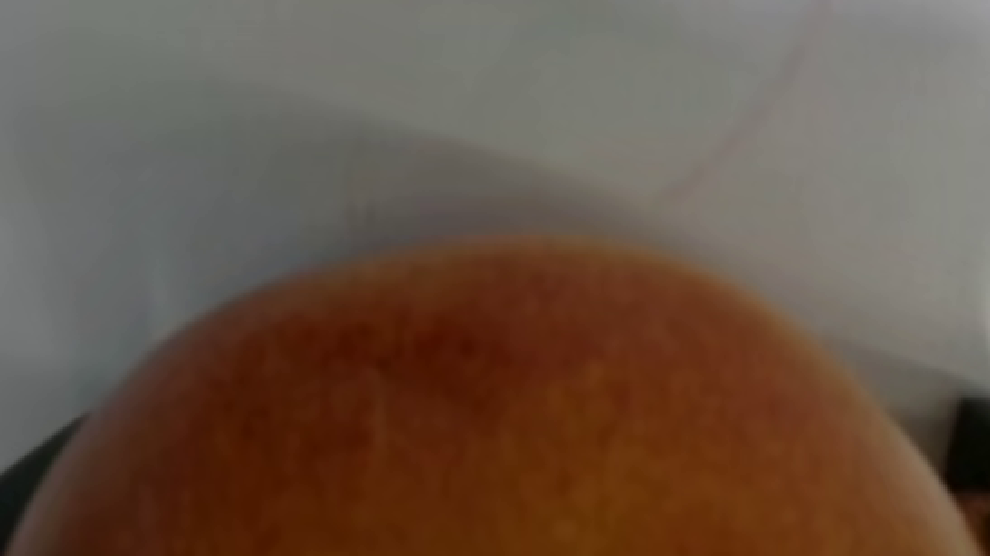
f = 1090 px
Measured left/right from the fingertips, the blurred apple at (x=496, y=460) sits 7 millimetres to the left.
